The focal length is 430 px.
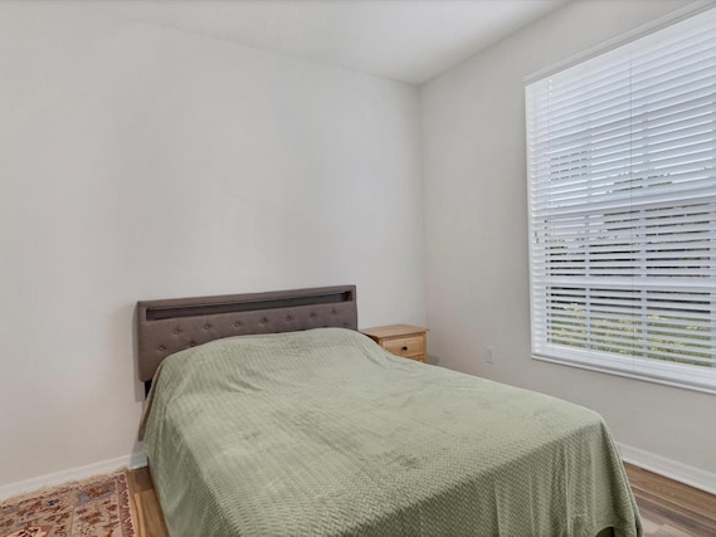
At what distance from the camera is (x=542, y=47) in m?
2.74

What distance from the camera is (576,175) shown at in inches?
104

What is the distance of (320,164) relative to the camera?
3228mm

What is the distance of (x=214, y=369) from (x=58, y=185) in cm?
134

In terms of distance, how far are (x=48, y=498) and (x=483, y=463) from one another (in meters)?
2.25

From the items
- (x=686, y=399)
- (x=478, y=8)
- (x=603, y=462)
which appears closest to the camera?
(x=603, y=462)

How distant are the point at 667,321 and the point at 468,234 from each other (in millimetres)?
1431

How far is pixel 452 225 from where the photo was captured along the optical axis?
348cm

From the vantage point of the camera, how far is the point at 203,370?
2.25 meters

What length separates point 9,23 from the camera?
7.48 feet

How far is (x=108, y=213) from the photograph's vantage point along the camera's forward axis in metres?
2.50

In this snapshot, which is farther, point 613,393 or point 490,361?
point 490,361

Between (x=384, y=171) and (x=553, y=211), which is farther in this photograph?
(x=384, y=171)

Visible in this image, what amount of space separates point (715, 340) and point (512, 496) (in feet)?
4.94

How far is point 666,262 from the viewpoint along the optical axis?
223 centimetres

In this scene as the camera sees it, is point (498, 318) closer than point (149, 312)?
No

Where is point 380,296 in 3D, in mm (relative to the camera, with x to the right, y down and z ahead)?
(187, 227, 3536)

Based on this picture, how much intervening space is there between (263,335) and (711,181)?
2558mm

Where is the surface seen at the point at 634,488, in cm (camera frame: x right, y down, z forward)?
(139, 110, 215)

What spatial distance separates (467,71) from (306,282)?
2.01 metres

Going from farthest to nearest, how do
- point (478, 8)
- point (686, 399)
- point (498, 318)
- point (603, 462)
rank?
point (498, 318), point (478, 8), point (686, 399), point (603, 462)

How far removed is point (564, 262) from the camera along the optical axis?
2728 mm

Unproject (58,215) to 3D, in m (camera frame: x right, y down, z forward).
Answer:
(-1.65, -0.29, 2.38)
